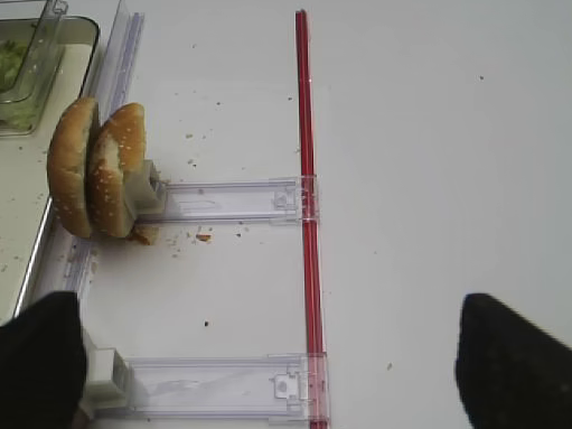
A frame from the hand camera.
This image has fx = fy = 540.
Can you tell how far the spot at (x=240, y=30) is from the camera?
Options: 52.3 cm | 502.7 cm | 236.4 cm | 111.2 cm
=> 52.3 cm
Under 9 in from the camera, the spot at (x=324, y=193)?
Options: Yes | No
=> No
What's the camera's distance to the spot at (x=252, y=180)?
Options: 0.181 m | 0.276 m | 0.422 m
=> 0.422 m
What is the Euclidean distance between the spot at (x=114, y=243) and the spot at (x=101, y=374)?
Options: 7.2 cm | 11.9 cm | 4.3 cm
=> 11.9 cm
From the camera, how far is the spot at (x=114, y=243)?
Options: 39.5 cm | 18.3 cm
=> 39.5 cm
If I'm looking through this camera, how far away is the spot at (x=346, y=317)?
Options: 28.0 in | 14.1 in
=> 14.1 in
